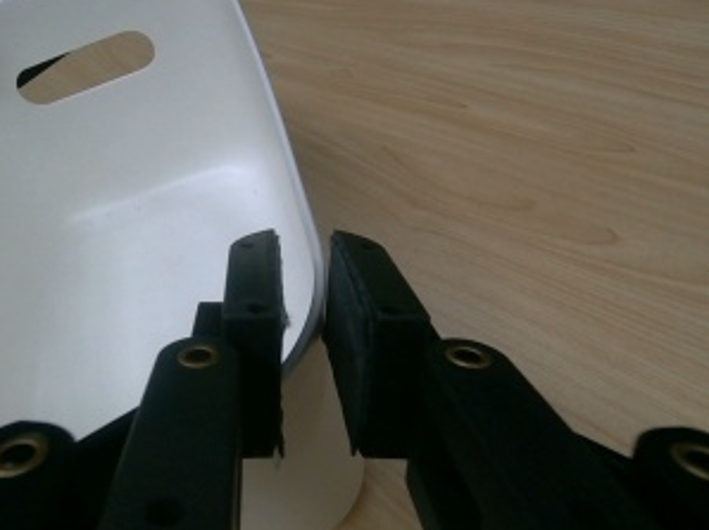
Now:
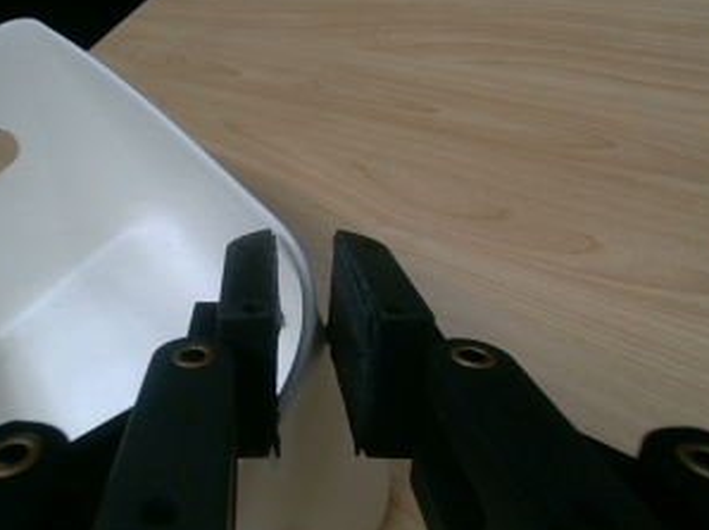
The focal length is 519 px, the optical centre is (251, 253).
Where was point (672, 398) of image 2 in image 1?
[683, 375]
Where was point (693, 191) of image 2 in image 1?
[706, 196]
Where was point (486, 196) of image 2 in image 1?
[513, 187]
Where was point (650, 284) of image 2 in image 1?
[665, 275]
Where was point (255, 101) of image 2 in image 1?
[287, 83]
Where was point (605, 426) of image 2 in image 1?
[622, 397]
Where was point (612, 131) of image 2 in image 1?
[633, 138]
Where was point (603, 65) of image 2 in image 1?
[625, 78]
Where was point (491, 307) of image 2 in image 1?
[516, 287]
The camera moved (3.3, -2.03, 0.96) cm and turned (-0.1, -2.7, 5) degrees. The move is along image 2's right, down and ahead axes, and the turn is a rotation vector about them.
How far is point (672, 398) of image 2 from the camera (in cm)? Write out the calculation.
Match in image 1: (683, 375)
Lens distortion: small
With the camera's turn undone = (683, 375) rotated by (0.1, 2.7, -5) degrees = (735, 338)
Disparity in x = 735 − 672 = 63 px
Pixels from centre = 735 − 251 = 484 px
Depth = (focal length × move right − pixels from centre × move ahead) / disparity = (519 × 3.3 − 484 × 0.96) / 63 = (1712.7 − 464.64) / 63 = 1248.06 / 63 = 19.8 cm
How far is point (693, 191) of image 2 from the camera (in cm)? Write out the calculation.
Match in image 1: (706, 196)
Lens distortion: small
With the camera's turn undone = (706, 196) rotated by (0.1, 2.7, -5) degrees = (744, 150)
Disparity in x = 744 − 693 = 51 px
Pixels from centre = 744 − 251 = 493 px
Depth = (focal length × move right − pixels from centre × move ahead) / disparity = (519 × 3.3 − 493 × 0.96) / 51 = (1712.7 − 473.28) / 51 = 1239.42 / 51 = 24.3 cm
